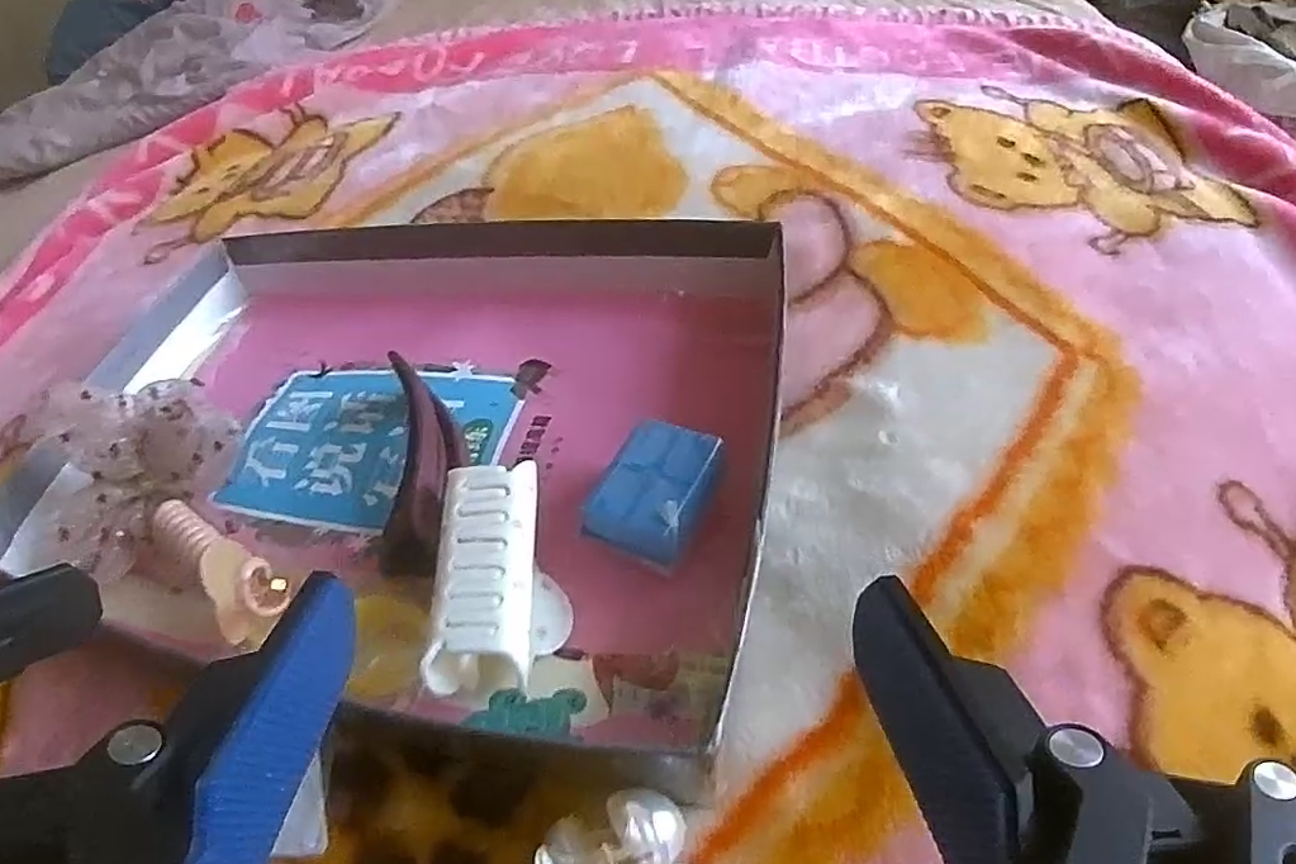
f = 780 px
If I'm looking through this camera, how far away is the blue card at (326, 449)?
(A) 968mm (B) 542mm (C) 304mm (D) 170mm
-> (C) 304mm
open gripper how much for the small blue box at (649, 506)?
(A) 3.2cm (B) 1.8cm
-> (A) 3.2cm
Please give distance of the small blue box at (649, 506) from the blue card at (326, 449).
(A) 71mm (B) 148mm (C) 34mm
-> (B) 148mm
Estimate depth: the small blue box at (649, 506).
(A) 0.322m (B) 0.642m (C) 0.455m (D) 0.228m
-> (D) 0.228m
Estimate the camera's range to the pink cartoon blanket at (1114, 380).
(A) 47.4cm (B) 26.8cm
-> (B) 26.8cm
